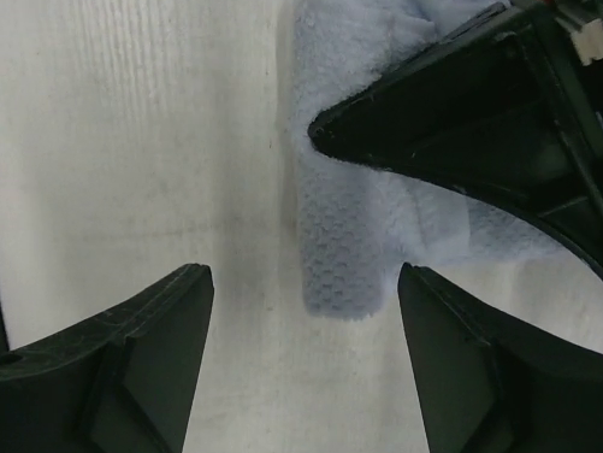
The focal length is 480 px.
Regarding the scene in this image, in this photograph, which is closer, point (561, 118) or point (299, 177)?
point (561, 118)

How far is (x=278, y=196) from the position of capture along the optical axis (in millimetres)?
213

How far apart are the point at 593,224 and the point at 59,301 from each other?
0.724ft

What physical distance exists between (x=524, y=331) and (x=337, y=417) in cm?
19.3

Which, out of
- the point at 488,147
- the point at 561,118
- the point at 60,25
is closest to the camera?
the point at 561,118

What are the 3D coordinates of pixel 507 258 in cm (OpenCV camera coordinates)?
(10.2, 1.6, 23.4)

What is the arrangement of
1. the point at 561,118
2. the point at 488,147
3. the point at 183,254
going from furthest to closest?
the point at 183,254 → the point at 488,147 → the point at 561,118

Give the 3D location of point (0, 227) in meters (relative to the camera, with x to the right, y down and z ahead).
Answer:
(-0.130, 0.000, 0.205)

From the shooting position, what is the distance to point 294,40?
0.190m

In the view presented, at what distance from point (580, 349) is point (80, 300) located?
20.6cm

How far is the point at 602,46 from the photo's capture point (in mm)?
108

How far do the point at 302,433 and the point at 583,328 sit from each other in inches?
6.43

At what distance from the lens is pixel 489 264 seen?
23.7 centimetres

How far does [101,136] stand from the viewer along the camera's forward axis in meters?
0.196

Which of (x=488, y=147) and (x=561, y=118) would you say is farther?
(x=488, y=147)

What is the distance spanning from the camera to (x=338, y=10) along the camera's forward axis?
0.173 m

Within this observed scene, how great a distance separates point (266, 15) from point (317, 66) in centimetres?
3.0

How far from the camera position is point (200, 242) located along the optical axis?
0.217 m

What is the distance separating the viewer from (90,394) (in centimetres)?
7.1

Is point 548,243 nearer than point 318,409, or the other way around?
point 548,243

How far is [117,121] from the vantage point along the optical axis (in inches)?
7.64

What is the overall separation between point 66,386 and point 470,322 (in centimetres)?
7.1

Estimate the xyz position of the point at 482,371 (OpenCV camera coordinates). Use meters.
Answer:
(0.031, 0.025, 0.083)
